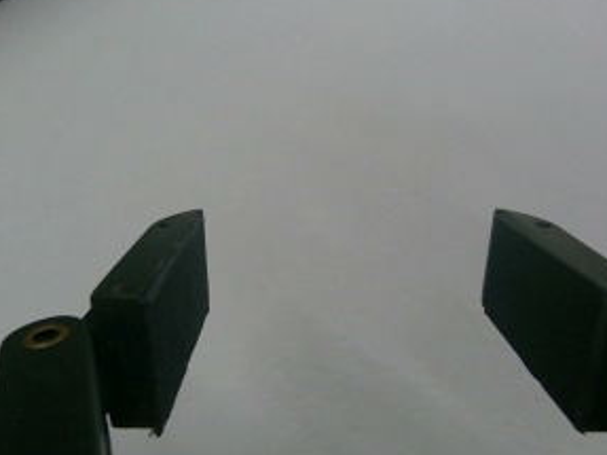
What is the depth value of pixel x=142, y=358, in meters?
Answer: Roughly 0.07 m
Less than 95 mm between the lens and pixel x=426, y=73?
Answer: Nope
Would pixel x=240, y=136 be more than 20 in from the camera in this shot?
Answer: Nope
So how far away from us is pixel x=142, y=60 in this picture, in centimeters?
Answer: Roughly 26 cm
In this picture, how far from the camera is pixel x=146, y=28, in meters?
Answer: Roughly 0.28 m
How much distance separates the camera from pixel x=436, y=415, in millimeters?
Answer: Roughly 159 mm
